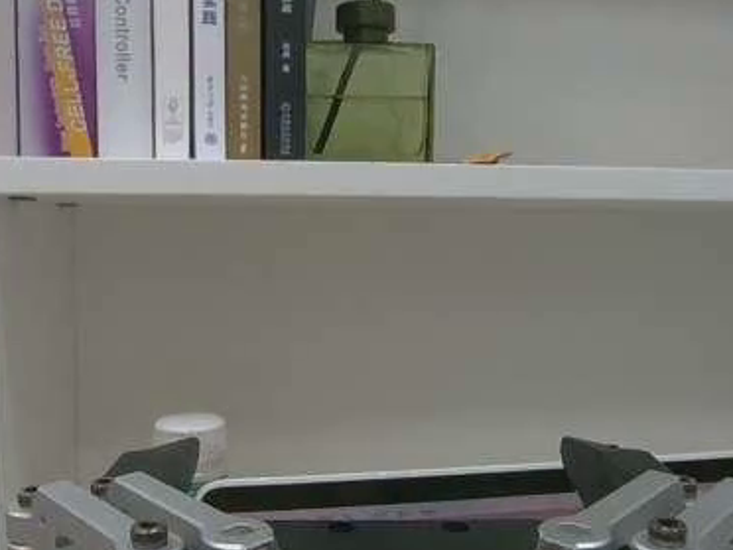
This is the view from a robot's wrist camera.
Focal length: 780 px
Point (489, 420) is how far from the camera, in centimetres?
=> 69.2
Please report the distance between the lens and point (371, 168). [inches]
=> 16.1
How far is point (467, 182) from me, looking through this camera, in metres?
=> 0.420
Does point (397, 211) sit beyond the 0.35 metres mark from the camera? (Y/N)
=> Y.
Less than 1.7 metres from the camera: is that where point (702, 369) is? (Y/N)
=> Y.
